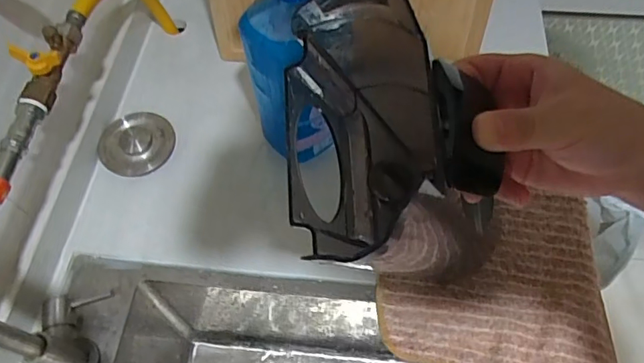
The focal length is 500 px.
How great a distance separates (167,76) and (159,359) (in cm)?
33.9

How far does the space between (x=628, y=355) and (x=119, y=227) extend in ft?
3.850

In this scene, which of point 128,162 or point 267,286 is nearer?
point 267,286

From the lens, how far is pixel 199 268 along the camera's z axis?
0.502 metres

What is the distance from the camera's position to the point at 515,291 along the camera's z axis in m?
0.476

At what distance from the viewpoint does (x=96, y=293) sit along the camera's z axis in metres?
0.493

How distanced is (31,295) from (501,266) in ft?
1.458

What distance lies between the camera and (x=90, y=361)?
0.460 meters

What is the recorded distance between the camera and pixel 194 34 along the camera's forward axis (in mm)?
656

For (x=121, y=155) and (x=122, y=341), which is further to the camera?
(x=121, y=155)

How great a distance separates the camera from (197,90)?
24.59 inches

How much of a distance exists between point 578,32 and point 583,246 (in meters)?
0.440

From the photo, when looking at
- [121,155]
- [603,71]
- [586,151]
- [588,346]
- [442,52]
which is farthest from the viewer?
[603,71]

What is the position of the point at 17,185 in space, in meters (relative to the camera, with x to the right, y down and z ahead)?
(-0.280, 0.004, 0.461)

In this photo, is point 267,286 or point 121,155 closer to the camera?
point 267,286

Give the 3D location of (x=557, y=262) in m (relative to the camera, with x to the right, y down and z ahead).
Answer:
(0.231, 0.080, 0.490)

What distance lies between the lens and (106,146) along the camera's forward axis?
544 millimetres

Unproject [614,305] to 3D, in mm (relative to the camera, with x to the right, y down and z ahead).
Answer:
(702, 297, 1203)

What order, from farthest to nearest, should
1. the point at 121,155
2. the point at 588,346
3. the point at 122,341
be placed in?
the point at 121,155 → the point at 122,341 → the point at 588,346

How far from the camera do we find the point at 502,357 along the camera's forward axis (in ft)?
1.475

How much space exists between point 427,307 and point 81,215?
0.368 m

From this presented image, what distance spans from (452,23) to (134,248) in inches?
16.89

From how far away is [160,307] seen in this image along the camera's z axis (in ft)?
1.764
